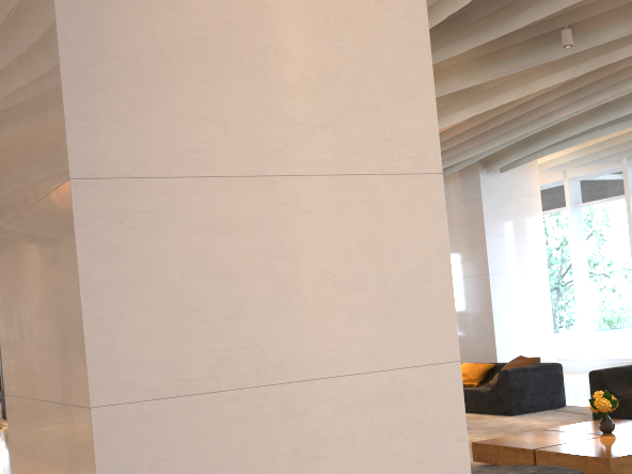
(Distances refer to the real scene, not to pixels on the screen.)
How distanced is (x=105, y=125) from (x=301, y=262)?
0.71 meters

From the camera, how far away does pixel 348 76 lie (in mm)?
3047

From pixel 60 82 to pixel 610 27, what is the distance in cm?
633

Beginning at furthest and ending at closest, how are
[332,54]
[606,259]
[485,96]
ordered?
[606,259] → [485,96] → [332,54]

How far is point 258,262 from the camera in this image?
9.24ft

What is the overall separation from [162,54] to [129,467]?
1171mm

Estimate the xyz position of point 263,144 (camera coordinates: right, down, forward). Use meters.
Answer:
(-0.16, -0.28, 2.87)

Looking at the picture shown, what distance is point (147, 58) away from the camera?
2726 mm

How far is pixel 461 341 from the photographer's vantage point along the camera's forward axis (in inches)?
633

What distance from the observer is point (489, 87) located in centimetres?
1012

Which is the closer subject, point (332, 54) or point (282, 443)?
point (282, 443)

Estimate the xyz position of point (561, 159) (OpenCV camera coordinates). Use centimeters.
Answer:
(433, -136, 1705)

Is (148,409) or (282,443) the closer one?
(148,409)

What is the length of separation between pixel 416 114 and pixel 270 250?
0.72 meters

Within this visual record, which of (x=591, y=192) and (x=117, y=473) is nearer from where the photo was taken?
(x=117, y=473)

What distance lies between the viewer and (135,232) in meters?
2.64

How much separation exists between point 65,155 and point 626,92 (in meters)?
8.79

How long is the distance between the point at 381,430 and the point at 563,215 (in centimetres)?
1535

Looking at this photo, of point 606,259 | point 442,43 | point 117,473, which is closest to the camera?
point 117,473

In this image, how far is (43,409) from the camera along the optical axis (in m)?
3.03

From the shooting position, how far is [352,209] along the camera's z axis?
299cm

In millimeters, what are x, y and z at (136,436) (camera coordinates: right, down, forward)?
(-498, 550, 2573)

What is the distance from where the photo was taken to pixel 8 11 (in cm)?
314
